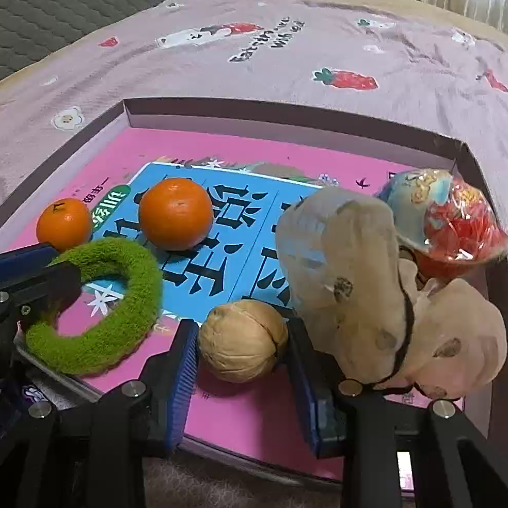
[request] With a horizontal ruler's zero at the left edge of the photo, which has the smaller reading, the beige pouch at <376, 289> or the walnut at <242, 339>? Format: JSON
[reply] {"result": "the walnut"}
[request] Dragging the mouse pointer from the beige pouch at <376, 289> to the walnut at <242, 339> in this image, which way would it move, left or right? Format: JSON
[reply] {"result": "left"}
